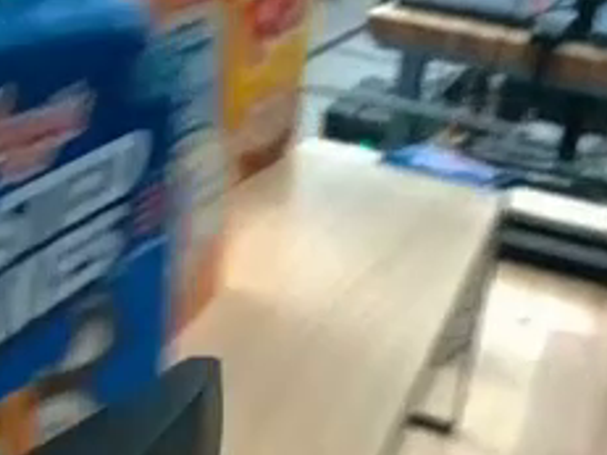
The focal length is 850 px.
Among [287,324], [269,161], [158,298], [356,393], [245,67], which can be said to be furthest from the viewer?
[269,161]

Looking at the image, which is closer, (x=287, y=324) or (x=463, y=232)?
(x=287, y=324)

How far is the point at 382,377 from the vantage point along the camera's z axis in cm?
26.0

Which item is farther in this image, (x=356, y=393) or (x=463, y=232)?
(x=463, y=232)

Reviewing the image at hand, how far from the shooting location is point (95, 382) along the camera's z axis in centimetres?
12.9

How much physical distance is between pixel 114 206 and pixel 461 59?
1596 mm

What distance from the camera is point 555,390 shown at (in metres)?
0.527

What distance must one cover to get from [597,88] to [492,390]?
1.189 m

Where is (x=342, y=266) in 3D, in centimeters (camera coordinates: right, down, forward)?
(1.6, 1.5, 32.6)

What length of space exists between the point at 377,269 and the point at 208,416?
0.231 metres

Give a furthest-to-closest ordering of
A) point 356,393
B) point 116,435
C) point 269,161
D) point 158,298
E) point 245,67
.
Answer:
point 269,161
point 245,67
point 356,393
point 158,298
point 116,435

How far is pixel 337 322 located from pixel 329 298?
0.015 m

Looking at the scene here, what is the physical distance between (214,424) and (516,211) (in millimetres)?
694

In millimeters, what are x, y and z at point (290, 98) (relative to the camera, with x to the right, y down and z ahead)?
(-5, -61, 408)

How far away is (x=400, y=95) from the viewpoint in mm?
1765

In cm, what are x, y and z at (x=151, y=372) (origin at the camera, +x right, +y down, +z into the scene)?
(-2.5, 2.4, 14.2)

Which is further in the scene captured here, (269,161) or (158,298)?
(269,161)

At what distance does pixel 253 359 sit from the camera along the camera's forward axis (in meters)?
0.262

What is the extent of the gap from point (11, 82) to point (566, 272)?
633 millimetres

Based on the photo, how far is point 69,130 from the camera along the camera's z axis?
0.369ft

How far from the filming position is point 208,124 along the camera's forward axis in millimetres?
257

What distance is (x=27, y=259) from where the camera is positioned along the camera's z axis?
0.363ft

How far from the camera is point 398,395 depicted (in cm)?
25.3
